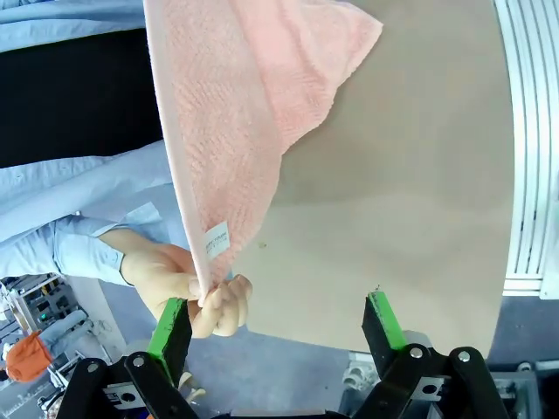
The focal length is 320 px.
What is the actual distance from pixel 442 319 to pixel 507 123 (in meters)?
0.383

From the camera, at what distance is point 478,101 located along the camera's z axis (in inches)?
15.84

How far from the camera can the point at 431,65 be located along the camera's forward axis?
417 millimetres

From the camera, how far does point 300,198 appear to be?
0.602m

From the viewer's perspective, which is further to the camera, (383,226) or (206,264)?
(383,226)

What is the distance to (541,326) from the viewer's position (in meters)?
1.197

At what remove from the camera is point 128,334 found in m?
2.954

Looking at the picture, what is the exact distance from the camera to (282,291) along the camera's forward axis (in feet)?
2.289

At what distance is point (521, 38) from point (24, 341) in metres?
4.225

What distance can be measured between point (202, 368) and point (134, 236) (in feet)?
8.458

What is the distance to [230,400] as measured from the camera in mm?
2519

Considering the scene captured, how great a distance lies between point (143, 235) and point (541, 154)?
733 millimetres

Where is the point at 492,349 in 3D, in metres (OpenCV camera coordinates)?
(1.179, 0.748, 1.360)

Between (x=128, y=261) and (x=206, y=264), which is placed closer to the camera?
(x=206, y=264)

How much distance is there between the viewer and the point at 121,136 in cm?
53.8

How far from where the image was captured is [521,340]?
49.81 inches

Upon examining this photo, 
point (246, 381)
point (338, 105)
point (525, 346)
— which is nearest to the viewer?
point (338, 105)

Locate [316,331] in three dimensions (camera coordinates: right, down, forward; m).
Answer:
(0.086, 0.268, 0.692)

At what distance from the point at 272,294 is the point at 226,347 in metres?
1.798

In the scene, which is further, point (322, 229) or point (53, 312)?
point (53, 312)

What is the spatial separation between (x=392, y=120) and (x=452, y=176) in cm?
13.5

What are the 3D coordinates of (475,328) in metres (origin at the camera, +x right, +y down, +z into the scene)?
(0.390, 0.227, 0.516)

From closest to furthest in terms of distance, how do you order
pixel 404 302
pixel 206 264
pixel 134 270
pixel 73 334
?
pixel 206 264 → pixel 134 270 → pixel 404 302 → pixel 73 334
